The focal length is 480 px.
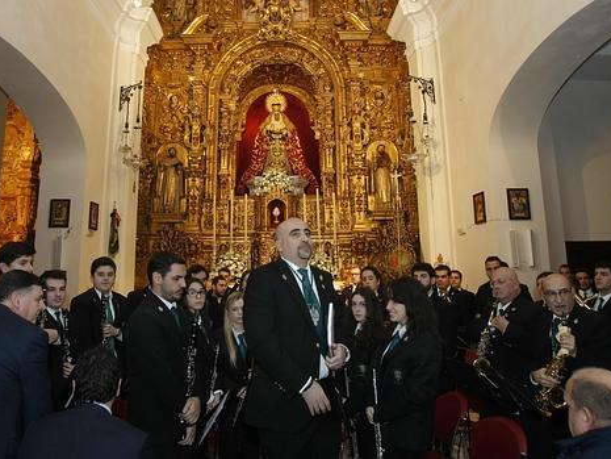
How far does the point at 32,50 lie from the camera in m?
6.43

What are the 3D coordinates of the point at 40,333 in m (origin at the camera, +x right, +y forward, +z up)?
(-1.20, 2.10, -0.47)

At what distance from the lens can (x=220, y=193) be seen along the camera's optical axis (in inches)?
463

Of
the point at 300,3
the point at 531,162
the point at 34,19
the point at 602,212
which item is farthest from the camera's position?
the point at 300,3

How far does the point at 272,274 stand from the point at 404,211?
8566mm

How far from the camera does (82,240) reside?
7.90 meters

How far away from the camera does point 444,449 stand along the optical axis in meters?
4.40

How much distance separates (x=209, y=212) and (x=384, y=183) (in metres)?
4.21

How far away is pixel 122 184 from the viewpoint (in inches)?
376

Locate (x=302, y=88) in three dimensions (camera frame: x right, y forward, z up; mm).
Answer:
(-88, 13349, 3897)

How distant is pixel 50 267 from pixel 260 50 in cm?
760

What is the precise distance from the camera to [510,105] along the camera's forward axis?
755cm

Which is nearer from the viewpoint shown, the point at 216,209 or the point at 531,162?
the point at 531,162

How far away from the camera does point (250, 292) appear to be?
8.83ft

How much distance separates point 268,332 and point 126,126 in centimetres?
799

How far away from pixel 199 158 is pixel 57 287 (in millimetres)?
7921

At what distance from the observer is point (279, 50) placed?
40.4 ft

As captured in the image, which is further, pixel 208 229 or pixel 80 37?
pixel 208 229

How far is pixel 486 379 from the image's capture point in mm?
3511

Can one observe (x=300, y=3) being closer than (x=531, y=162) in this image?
No

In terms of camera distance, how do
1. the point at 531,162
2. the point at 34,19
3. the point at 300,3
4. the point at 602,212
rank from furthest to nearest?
1. the point at 300,3
2. the point at 602,212
3. the point at 531,162
4. the point at 34,19

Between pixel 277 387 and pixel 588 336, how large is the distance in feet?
7.26

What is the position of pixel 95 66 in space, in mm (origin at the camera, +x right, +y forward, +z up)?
(-3878, 8642, 3004)
